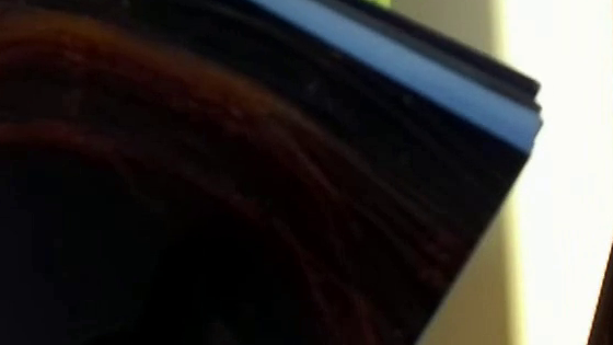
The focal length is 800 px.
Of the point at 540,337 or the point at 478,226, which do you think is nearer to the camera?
the point at 478,226

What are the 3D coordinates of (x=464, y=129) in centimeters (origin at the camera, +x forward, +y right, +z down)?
(10.6, 2.1, -0.6)

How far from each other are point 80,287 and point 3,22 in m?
0.06

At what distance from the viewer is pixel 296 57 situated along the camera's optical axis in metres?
0.12

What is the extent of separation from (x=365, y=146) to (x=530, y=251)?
0.702 ft

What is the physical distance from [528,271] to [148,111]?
0.21 meters

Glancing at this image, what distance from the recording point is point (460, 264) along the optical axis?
0.11m

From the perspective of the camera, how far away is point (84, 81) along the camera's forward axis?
14.0 centimetres

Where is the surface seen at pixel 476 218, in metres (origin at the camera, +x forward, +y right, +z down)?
(0.110, 0.023, 0.006)

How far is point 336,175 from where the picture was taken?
0.394ft

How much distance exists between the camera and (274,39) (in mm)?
116

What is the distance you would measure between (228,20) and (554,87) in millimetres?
229

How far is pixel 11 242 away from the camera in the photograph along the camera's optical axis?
0.559 ft

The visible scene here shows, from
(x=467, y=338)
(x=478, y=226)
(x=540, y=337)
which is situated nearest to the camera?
(x=478, y=226)

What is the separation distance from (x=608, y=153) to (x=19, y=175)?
0.33 metres

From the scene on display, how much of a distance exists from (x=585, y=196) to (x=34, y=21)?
0.31 meters

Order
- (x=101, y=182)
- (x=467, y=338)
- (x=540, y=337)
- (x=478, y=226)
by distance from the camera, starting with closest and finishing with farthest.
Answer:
(x=478, y=226), (x=101, y=182), (x=467, y=338), (x=540, y=337)

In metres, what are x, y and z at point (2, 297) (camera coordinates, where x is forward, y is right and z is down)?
(0.180, -0.069, 0.028)

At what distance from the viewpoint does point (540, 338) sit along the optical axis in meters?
0.33

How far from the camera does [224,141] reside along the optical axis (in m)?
0.13

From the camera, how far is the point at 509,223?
0.29 meters
